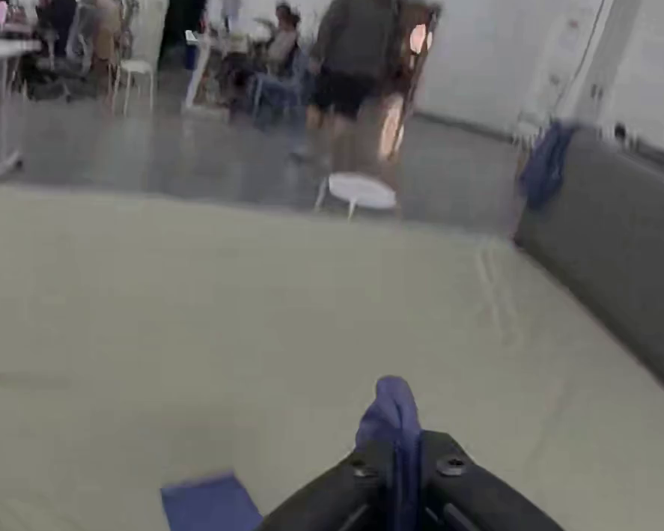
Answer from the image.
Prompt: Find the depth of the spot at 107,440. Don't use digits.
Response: fifty-seven centimetres

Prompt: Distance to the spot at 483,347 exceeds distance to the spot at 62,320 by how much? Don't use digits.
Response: twenty-three centimetres

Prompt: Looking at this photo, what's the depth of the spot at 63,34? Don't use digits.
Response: three hundred thirty centimetres

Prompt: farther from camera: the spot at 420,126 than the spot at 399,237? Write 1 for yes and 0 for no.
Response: 1

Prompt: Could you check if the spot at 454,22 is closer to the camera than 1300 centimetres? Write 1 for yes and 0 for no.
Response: 1

